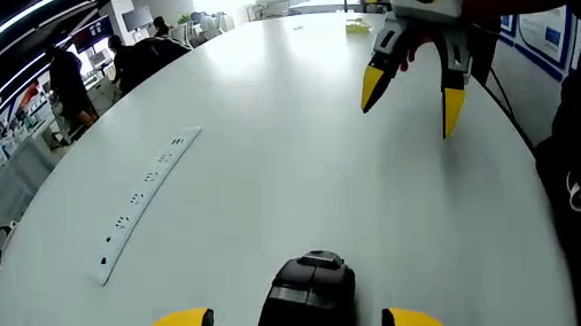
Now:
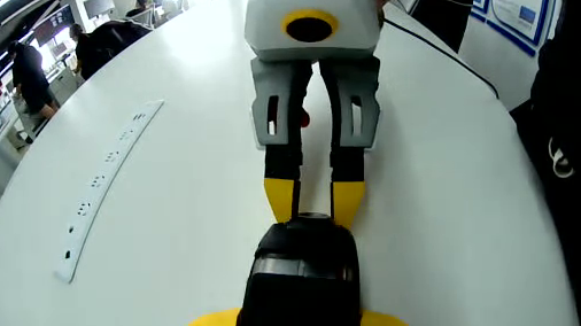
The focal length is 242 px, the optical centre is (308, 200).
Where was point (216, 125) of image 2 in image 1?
[251, 156]
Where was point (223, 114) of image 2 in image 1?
[258, 145]
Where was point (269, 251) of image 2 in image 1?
[283, 282]
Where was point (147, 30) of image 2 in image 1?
[186, 49]
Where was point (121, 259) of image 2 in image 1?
[156, 271]
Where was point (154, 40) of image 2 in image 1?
[193, 61]
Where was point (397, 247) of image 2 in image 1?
[407, 281]
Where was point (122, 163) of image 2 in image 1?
[161, 183]
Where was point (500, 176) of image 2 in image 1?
[516, 212]
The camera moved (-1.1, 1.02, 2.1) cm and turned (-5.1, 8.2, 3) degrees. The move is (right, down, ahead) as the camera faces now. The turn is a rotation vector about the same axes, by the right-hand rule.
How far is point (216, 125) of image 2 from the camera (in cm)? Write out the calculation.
In image 1: (251, 156)
Lens distortion: too large to triangulate
Depth by eye ~ 26.1 cm
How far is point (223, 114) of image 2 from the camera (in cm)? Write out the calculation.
In image 1: (258, 145)
Lens distortion: too large to triangulate
Depth by eye ~ 27.3 cm
